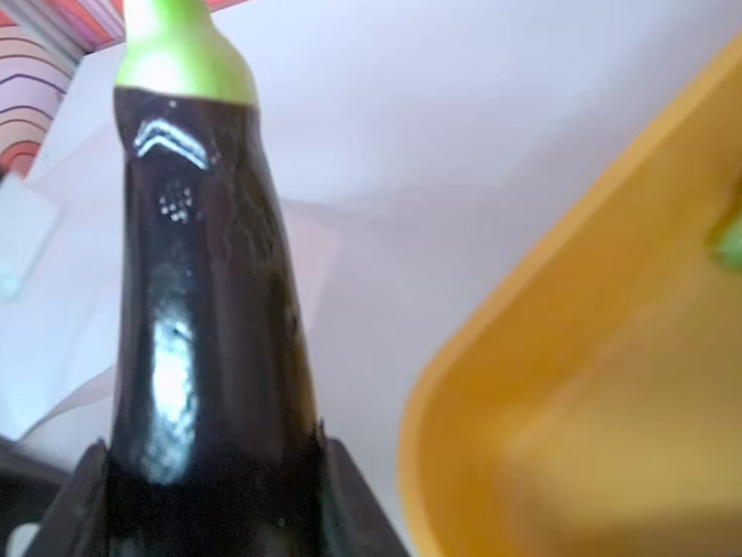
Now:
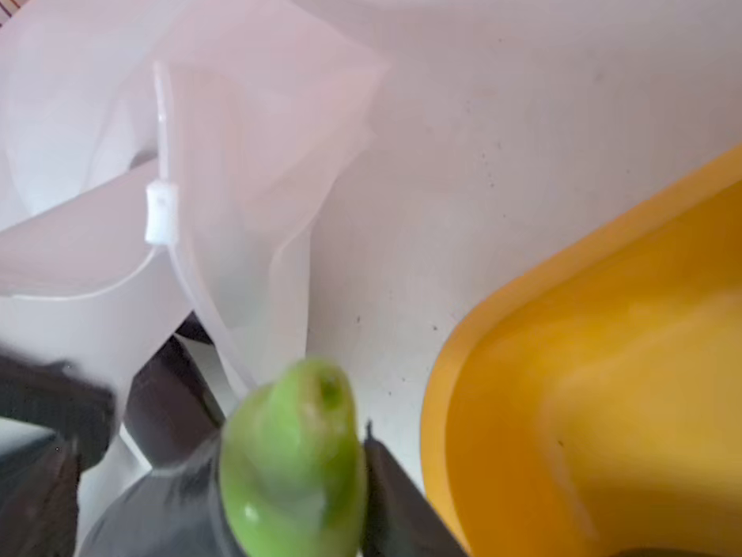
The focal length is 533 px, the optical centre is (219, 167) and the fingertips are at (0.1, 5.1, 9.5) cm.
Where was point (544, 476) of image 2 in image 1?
[511, 524]
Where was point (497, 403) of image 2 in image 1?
[460, 459]
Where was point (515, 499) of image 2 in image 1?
[493, 548]
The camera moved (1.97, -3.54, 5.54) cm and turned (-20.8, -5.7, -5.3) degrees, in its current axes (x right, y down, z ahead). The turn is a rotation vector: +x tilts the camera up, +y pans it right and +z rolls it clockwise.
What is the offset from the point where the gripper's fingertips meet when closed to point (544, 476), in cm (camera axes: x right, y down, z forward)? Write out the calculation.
Same point in image 1: (511, 524)
Lens distortion: small
Without the rotation = (511, 524) rotated by (20.8, 5.7, 5.3) degrees = (507, 325)
Parallax in y = 325 − 476 = -151 px
Pixels from centre = 325 − 167 = 158 px
Depth = (focal length × move down − pixels from centre × move ahead) / parallax = (533 × (-3.54) − 158 × 5.54) / (-151) = (-1886.82 − 875.32) / (-151) = -2762.14 / (-151) = 18.3 cm
Right of the camera ≈ 11.2 cm
Down from the camera ≈ 9.9 cm
Offset = (right, down, depth) − fingertips = (11.2, 9.9, 18.3) − (0.1, 5.1, 9.5) = (11.1, 4.8, 8.8) cm
Between the fingers? no
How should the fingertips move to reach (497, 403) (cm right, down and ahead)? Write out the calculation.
Same point in image 1: (460, 459)
Lens distortion: small
Without the rotation = (460, 459) rotated by (20.8, 5.7, 5.3) degrees = (474, 269)
Parallax in y = 269 − 403 = -134 px
Pixels from centre = 269 − 167 = 102 px
Depth = (focal length × move down − pixels from centre × move ahead) / parallax = (533 × (-3.54) − 102 × 5.54) / (-134) = (-1886.82 − 565.08) / (-134) = -2451.9 / (-134) = 18.3 cm
Right of the camera ≈ 9.6 cm
Down from the camera ≈ 7.6 cm
Offset = (right, down, depth) − fingertips = (9.6, 7.6, 18.3) − (0.1, 5.1, 9.5) = (9.5, 2.5, 8.8) cm
Between the fingers? no
